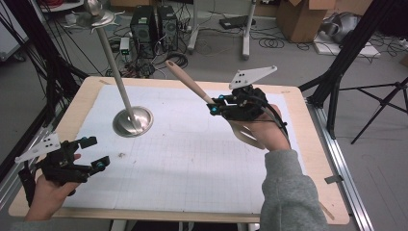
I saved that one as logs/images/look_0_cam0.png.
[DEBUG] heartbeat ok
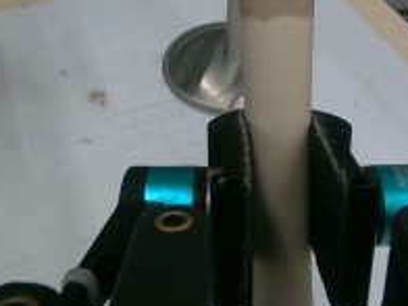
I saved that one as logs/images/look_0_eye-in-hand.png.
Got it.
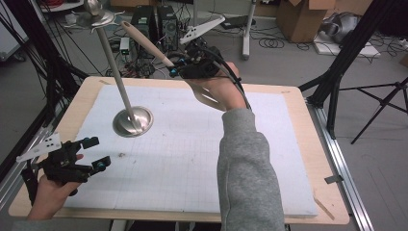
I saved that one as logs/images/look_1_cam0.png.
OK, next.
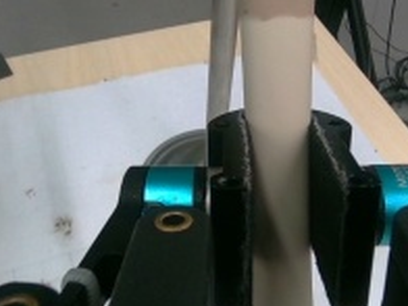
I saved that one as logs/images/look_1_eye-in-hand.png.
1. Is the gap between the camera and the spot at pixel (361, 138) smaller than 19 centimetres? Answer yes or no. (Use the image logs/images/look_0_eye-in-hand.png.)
no
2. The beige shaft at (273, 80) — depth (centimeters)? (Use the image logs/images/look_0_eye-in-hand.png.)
8.4
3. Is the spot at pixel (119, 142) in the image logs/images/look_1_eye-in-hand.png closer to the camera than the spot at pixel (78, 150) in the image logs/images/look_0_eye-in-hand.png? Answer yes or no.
no
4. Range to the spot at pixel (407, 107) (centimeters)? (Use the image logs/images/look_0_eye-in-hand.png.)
46.0
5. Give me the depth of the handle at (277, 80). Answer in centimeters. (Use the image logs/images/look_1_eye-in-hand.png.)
8.6
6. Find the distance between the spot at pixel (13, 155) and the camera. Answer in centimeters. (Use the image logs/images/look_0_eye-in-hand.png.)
41.3
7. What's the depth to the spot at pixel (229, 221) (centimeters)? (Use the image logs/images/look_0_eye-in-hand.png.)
7.6
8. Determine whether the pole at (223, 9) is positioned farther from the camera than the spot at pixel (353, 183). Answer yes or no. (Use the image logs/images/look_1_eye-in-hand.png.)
yes
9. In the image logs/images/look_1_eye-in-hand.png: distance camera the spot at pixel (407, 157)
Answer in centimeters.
50.4
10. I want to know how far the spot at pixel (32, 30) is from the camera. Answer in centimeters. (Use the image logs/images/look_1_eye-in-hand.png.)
157.8
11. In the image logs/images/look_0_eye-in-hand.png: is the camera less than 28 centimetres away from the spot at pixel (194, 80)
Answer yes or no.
no
